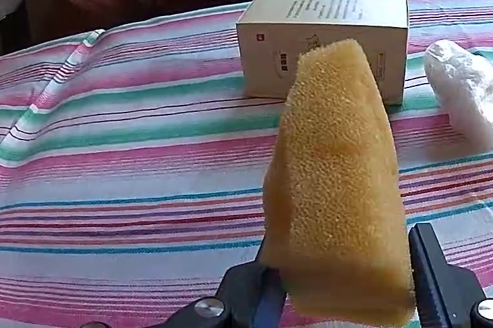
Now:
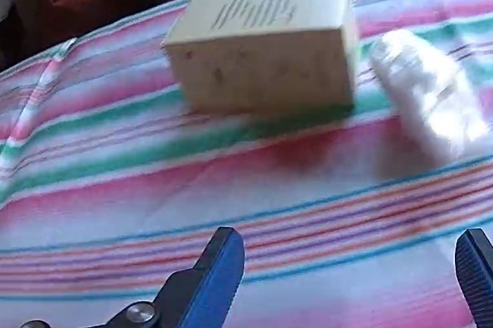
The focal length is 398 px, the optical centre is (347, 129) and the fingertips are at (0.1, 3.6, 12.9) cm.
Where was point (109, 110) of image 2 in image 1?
[153, 88]
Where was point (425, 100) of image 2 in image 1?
[476, 91]
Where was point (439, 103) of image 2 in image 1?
[486, 96]
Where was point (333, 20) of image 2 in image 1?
[400, 22]
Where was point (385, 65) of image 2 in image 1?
[440, 65]
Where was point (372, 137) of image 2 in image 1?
[420, 129]
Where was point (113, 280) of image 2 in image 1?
[158, 234]
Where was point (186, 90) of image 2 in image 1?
[245, 74]
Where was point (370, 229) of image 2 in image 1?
[425, 197]
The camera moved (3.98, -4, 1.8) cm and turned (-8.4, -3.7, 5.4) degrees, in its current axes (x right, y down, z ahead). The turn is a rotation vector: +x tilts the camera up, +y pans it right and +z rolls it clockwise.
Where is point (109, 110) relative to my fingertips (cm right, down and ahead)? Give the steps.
Match in image 1: (153, 88)
Lens distortion: too large to triangulate
Estimated depth ≈ 23.4 cm
Right of the camera ≈ -16.1 cm
Down from the camera ≈ -1.3 cm
From the fingertips = (right, down, depth) - fingertips = (-16.1, -1.3, 23.4) - (0.1, 3.6, 12.9) = (-16.2, -4.9, 10.5) cm
Would closing now pinch that exact spot? no
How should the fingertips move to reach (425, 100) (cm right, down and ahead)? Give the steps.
Match in image 1: (476, 91)
Lens distortion: small
Without the rotation = (476, 91) rotated by (8.4, 3.7, -5.4) degrees = (502, 15)
Parallax in y = 15 - 100 = -85 px
Pixels from centre = 15 - 129 = -114 px
Depth = (focal length × move down - pixels from centre × move ahead) / parallax = (398 × (-4) - (-114) × 1.8) / (-85) = (-1592 - (-205.2)) / (-85) = -1386.8 / (-85) = 16.3 cm
Right of the camera = (x - centre x) × depth / focal length = (425 - 347) × 16.3 / 398 = 3.2 cm
Down from the camera = (y - centre y) × depth / focal length = (100 - 129) × 16.3 / 398 = -1.2 cm
From the fingertips = (right, down, depth) - fingertips = (3.2, -1.2, 16.3) - (0.1, 3.6, 12.9) = (3.1, -4.8, 3.4) cm
Would closing now pinch that exact spot? no
